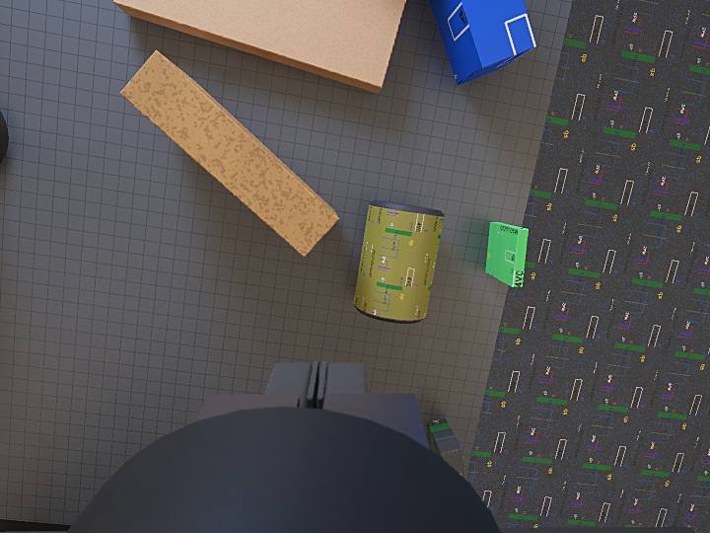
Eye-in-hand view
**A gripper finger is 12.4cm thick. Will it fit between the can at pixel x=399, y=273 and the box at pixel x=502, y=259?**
No.

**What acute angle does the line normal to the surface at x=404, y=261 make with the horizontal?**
89°.

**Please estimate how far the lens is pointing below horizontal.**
79°.

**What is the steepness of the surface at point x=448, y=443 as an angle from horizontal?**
90°.

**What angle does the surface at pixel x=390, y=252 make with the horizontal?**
24°.

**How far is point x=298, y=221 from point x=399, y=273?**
11.2cm.

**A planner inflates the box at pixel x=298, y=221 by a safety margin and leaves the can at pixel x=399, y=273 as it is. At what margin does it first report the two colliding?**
3.1cm.

